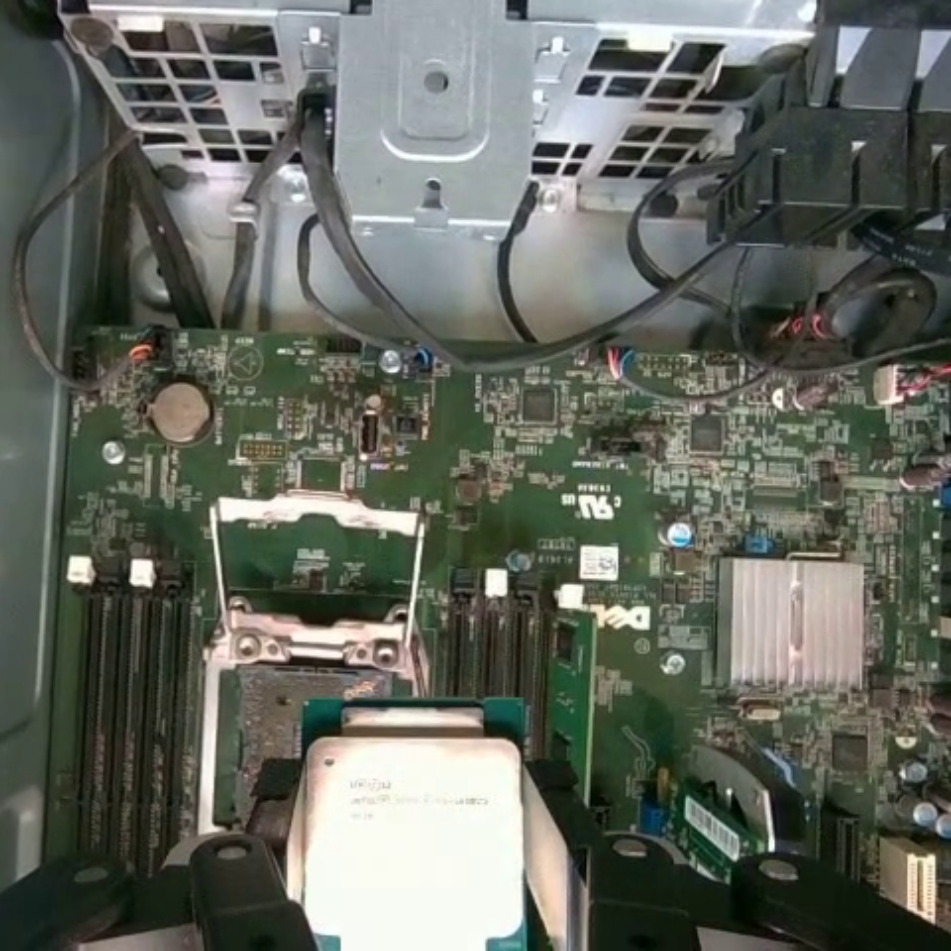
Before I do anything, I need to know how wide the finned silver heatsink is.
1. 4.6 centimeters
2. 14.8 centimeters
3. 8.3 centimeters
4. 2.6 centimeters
1
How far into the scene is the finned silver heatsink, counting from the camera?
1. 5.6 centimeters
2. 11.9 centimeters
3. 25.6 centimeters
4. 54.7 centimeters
3
